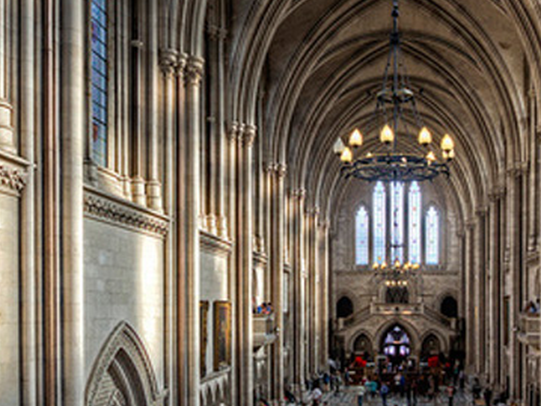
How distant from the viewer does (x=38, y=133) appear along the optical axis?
10.4m

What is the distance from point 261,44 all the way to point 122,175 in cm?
1125

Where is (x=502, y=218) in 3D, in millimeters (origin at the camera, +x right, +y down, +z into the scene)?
(11438, 677, 33679)

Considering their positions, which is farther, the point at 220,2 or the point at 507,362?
the point at 507,362

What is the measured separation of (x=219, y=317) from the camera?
62.4 ft

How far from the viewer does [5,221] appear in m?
9.67

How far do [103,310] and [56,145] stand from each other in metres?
3.17

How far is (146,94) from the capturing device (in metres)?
15.8

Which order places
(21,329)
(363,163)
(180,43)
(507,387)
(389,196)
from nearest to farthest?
(21,329)
(180,43)
(363,163)
(507,387)
(389,196)

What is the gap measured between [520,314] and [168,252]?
49.7ft

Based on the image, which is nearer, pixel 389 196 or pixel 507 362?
pixel 507 362

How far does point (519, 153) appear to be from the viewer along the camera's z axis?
2847 cm

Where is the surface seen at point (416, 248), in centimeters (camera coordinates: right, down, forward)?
(1123, 343, 5319)

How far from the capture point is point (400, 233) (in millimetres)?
53380

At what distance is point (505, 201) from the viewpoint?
3259 cm

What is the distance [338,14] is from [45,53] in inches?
800

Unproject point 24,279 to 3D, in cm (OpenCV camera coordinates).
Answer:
(-319, 106, 990)

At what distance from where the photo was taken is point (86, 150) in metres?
12.9

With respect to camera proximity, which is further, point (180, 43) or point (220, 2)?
point (220, 2)

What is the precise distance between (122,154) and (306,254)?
1074 inches

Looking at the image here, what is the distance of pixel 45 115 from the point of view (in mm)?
10586

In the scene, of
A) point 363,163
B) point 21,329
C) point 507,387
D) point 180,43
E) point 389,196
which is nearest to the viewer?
point 21,329

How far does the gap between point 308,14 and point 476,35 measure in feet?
22.4
